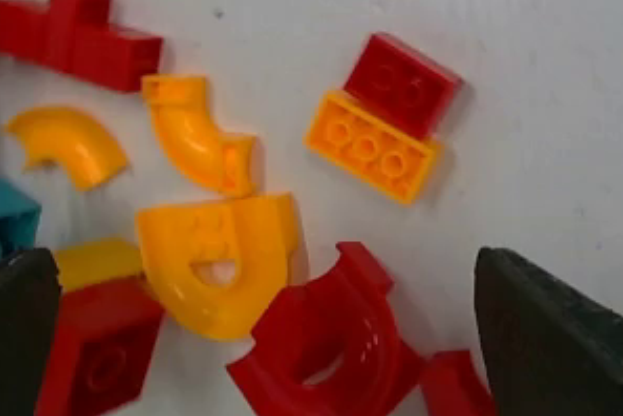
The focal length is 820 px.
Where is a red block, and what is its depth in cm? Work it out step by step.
Location: (405, 78)
Endpoints: (358, 60), (444, 112)
Size in the image = sqrt((444 - 358)^2 + (112 - 60)^2) = 100 px
Real size: about 2.5 cm
Depth = focal length * real size / size in the image = 820 * 2.5 / 100 = 20.5 cm
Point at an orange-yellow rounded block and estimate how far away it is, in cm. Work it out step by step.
Location: (225, 261)
Endpoints: (214, 202), (230, 342)
Size in the image = sqrt((230 - 214)^2 + (342 - 202)^2) = 141 px
Real size: about 4.0 cm
Depth = focal length * real size / size in the image = 820 * 4.0 / 141 = 23.3 cm
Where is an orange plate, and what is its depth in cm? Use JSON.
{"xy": [370, 141], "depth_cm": 20.4}
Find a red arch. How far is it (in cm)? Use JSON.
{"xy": [328, 343], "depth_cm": 21.2}
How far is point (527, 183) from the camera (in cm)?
19.6
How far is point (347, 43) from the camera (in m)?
0.210
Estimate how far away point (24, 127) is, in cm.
25.4
